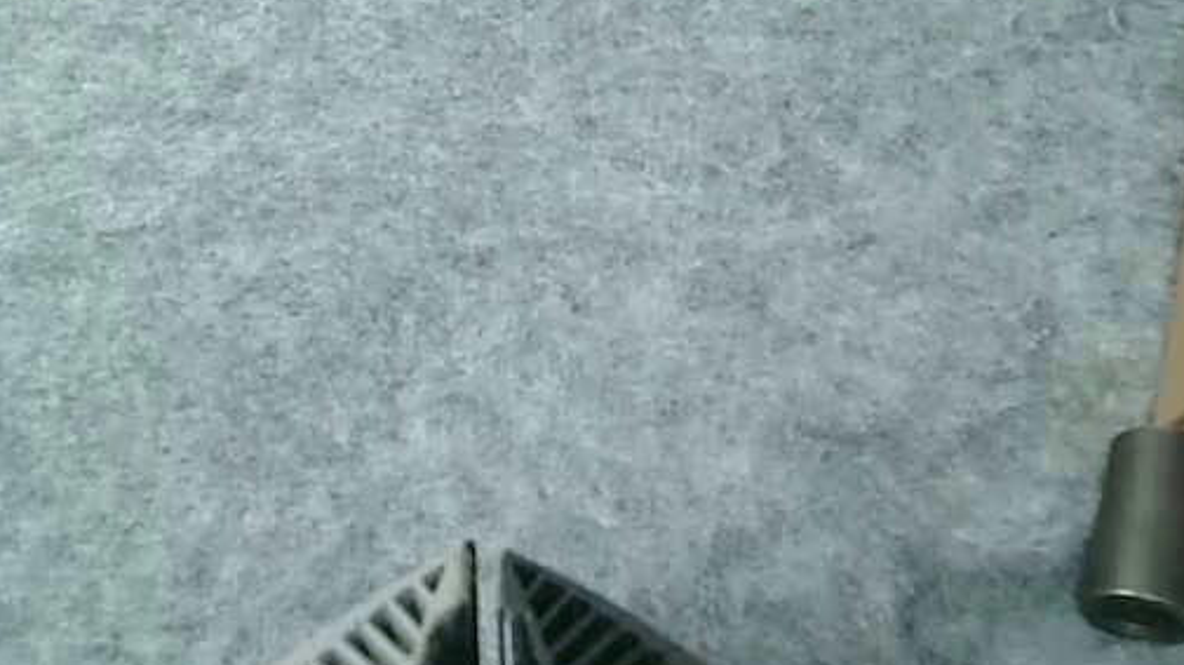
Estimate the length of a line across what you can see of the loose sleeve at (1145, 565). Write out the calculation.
True size: about 3.6 cm
Opposite edges: (1134, 638), (1167, 431)
Apparent size = sqrt((1167 - 1134)^2 + (638 - 431)^2) = 210 px
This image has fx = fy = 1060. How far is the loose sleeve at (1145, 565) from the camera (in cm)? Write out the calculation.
Depth = focal length * true size / apparent size = 1060 * 3.6 / 210 = 18.2 cm
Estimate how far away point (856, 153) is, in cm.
22.4
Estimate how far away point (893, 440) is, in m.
0.198
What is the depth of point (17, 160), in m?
0.228
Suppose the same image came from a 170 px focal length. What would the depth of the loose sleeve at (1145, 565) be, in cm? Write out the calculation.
Depth = focal length * true size / apparent size = 170 * 3.6 / 210 = 2.9 cm
